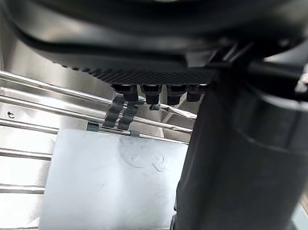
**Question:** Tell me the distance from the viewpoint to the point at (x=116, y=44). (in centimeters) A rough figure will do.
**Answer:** That's 5cm.

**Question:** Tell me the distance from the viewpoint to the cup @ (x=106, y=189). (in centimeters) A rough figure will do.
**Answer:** That's 13cm.

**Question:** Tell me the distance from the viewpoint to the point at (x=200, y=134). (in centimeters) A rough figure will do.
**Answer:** That's 6cm.

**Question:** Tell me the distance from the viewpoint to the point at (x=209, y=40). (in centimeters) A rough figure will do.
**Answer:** That's 5cm.

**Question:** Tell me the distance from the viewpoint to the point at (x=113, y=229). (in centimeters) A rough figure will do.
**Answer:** That's 12cm.

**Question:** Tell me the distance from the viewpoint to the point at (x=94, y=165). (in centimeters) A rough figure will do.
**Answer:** That's 14cm.

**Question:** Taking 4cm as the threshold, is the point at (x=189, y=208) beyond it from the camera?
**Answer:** yes

